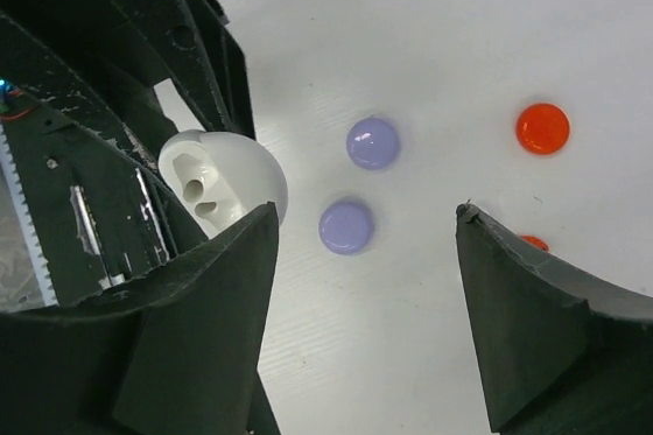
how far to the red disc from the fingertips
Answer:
320 mm
